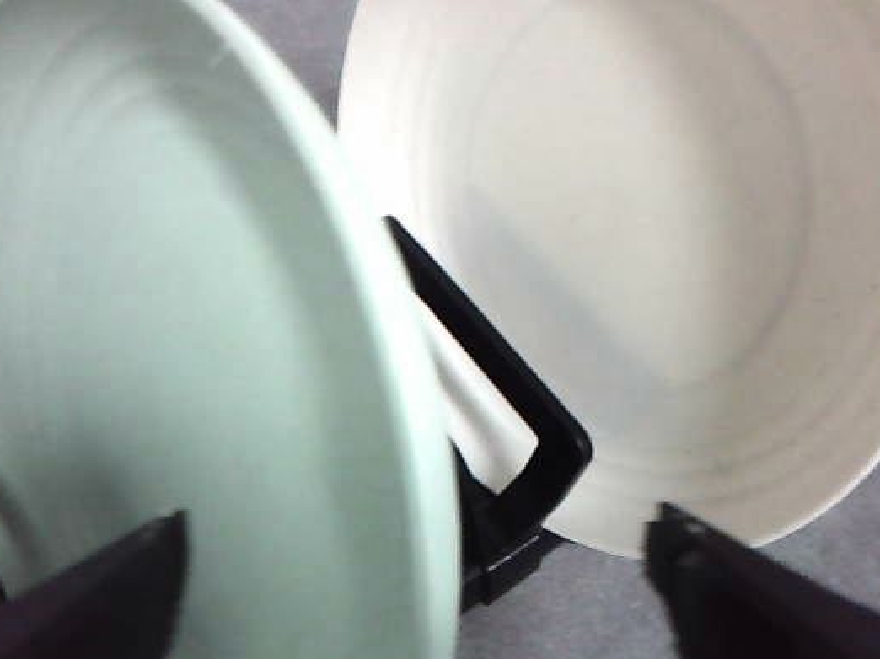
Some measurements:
Query: Does the extended centerline of the gripper come within 4.7 centimeters of the green plate @ <172, 376>? Yes or no?
Result: no
Query: State whether the white plate @ <660, 258> appears left or right of the gripper.
Result: right
Query: Depth reading at the green plate @ <172, 376>?
Result: 17.9 centimeters
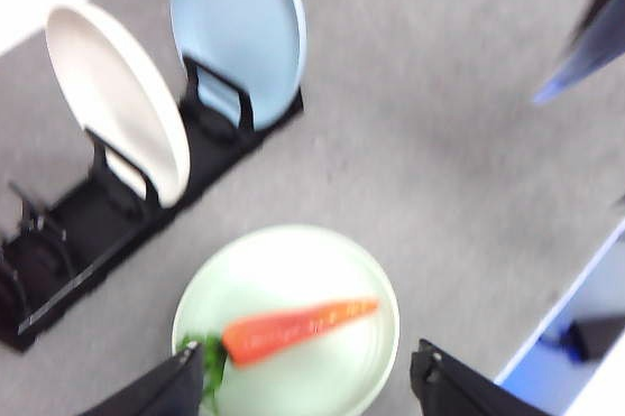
Query: State whether the green plate @ <329, 378> appears left or right of the gripper.
Result: right
Query: Depth reading at the green plate @ <329, 378>?
Result: 44.6 centimeters
